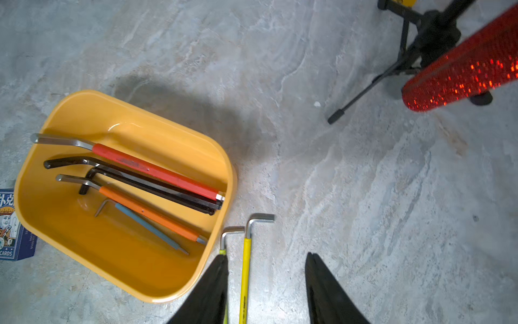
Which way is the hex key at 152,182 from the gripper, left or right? Looks like left.
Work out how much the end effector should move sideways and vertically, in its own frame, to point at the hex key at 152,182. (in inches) Shift 5.9 in to the left and 1.8 in down.
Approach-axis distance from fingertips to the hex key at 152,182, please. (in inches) Roughly 5.6 in ahead of the tips.
